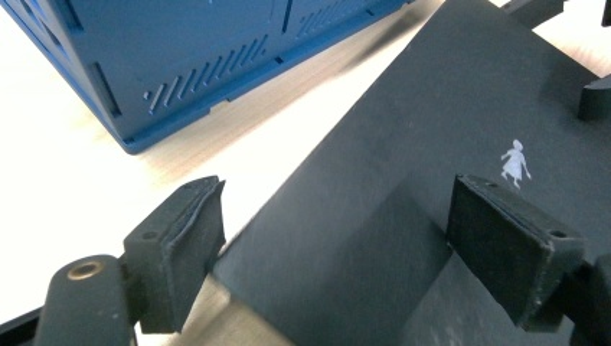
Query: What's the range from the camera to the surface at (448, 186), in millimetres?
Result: Close to 103 millimetres.
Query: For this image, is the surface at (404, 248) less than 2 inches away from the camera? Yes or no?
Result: no
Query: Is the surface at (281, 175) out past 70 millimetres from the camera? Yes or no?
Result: yes
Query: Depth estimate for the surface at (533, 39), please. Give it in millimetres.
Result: 179 millimetres or so.
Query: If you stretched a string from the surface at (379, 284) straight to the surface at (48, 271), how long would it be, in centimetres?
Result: Somewhere around 10.9 centimetres.
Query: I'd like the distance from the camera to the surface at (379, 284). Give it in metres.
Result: Maybe 0.085 metres.
